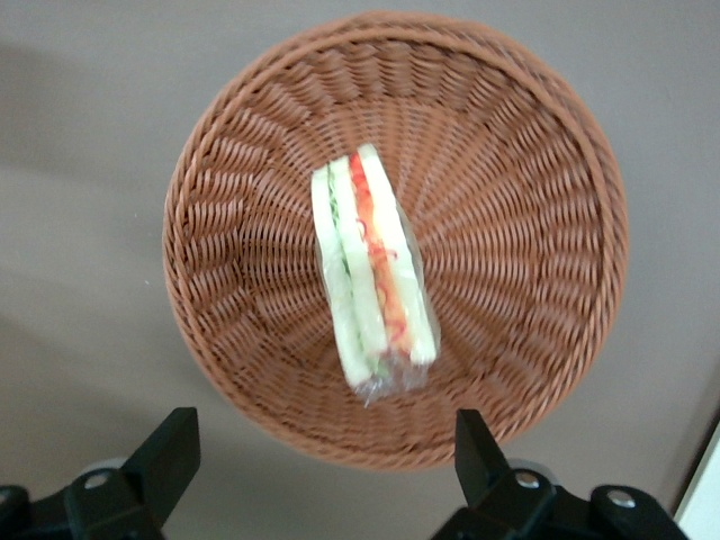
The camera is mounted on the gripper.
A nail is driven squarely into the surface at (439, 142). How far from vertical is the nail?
6°
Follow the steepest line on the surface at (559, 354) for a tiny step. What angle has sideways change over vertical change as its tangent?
26°
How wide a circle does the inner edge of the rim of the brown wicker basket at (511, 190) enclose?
10.8 inches
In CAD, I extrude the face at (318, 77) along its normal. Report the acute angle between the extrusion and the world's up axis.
59°
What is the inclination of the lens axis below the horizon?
79°
